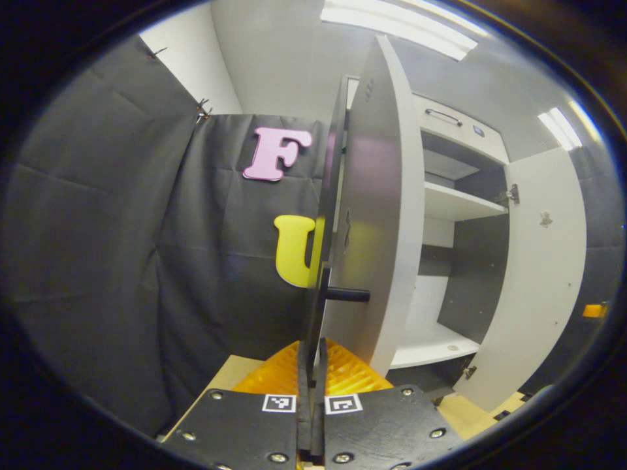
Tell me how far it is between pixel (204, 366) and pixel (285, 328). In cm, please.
51.0 cm.

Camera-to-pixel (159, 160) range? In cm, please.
62.1 cm.

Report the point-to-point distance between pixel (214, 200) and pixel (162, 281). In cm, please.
45.3 cm.

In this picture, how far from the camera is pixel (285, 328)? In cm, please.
80.8 cm.

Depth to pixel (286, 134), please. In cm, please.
89.7 cm.

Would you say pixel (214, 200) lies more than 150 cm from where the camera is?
No.

